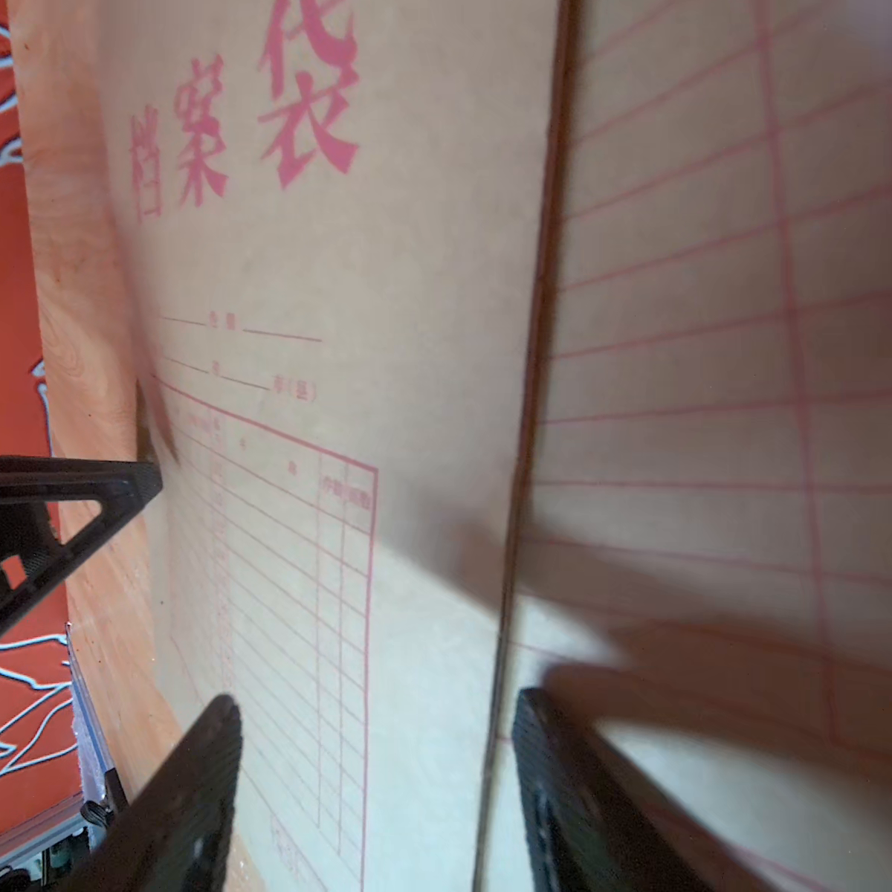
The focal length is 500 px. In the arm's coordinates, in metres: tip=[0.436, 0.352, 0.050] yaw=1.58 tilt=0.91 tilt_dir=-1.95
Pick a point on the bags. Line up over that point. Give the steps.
Bags: pixel (499, 696)
Where the gripper would land: (448, 679)
Offset right in the image ≈ 0.012 m
Offset up in the image ≈ 0.003 m
Image right, in the arm's axes = (cos(yaw), sin(yaw)) = (cos(1.58), sin(1.58)) = (-0.009, 1.000)
Image up, in the arm's axes = (-sin(yaw), cos(yaw)) = (-1.000, -0.009)
Move = offset right × image right + offset up × image up = 0.012 × (-0.009, 1.000) + 0.003 × (-1.000, -0.009) = (-0.003, 0.012) m
New position = tip + move = (0.436, 0.352) + (-0.003, 0.012) = (0.433, 0.364) m
Distance to move = √((-0.003)² + 0.012²) = 0.012 m
Lined up already (within 0.02 m)? 0.012 < 0.02, so yes
